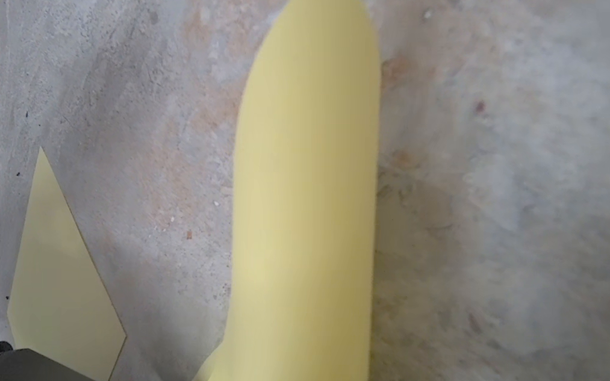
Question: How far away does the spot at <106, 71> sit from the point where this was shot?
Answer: ~7.7 in

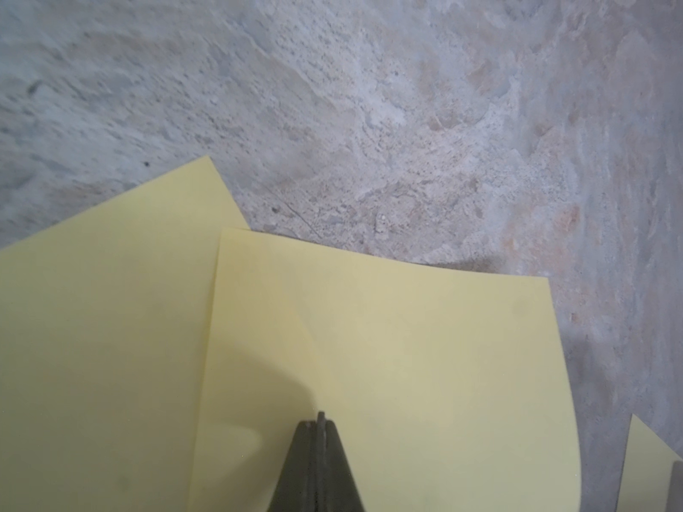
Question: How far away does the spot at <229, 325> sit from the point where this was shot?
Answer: ~3.0 in

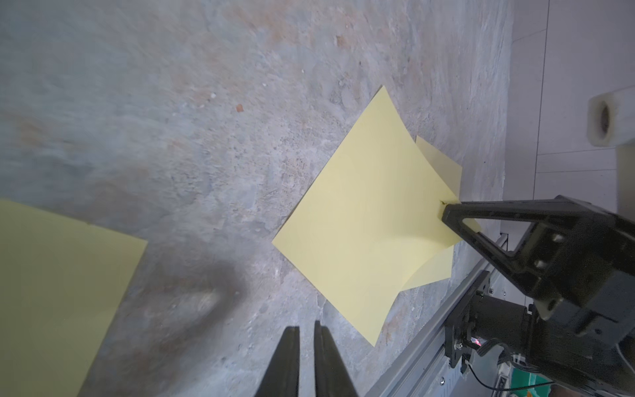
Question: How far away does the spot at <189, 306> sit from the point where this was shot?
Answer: ~3.6 in

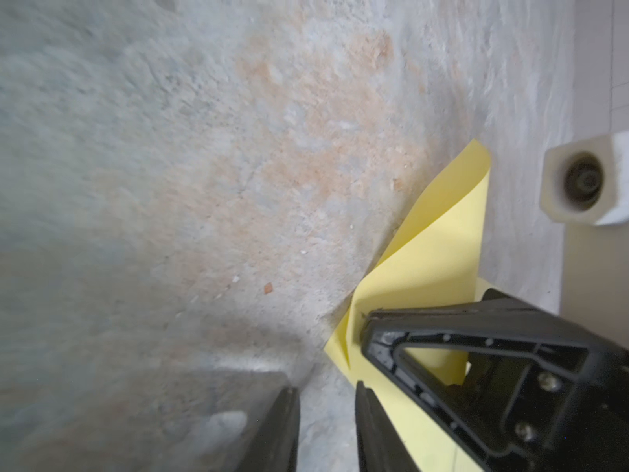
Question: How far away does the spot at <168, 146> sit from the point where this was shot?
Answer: ~2.8 in

